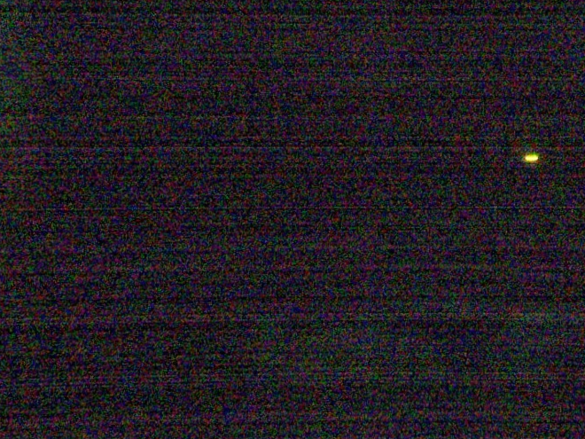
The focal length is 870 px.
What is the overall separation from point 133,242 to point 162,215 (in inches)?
12.7

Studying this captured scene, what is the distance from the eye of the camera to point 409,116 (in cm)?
423

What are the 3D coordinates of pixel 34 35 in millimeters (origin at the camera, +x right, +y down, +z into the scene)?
(-957, -670, 3420)

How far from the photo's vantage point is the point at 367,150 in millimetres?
4065

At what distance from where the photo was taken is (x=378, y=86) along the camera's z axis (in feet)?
13.0

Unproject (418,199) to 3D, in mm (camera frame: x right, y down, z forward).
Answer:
(663, -98, 4525)

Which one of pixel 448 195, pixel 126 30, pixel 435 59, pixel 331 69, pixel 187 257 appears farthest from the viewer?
pixel 448 195

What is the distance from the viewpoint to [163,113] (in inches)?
128

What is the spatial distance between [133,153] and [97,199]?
0.21 metres

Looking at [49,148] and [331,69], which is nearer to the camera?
[49,148]

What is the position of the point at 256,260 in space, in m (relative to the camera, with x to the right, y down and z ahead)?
(-0.14, 0.17, 3.86)

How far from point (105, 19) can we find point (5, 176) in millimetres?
786

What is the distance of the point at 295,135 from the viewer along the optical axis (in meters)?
3.31

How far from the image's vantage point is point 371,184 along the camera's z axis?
13.8 feet

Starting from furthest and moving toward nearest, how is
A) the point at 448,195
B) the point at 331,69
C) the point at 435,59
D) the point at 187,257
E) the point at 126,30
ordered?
the point at 448,195
the point at 435,59
the point at 331,69
the point at 187,257
the point at 126,30

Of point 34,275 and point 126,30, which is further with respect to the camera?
point 34,275

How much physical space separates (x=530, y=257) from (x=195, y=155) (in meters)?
1.46

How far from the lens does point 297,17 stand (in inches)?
143

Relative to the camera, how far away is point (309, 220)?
170 inches

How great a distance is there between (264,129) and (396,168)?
1127 mm

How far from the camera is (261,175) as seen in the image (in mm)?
3727

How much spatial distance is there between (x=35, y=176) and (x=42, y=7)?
23.7 inches

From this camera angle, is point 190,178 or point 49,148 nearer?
point 190,178
